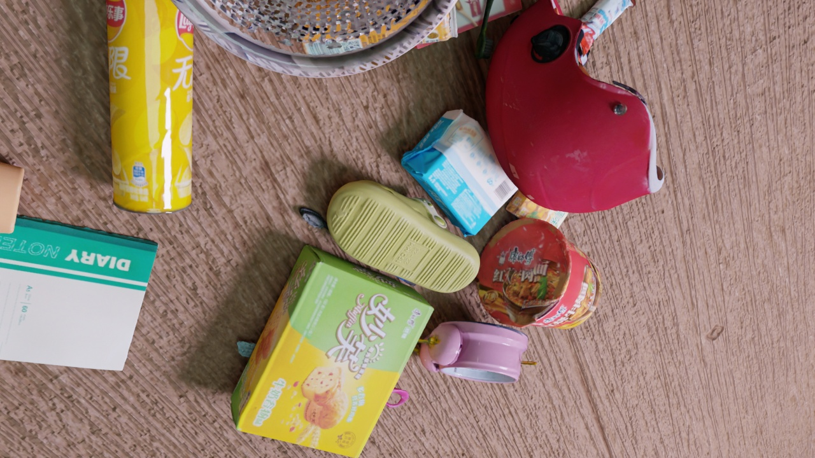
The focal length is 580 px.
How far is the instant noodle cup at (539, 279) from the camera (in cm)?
75.2
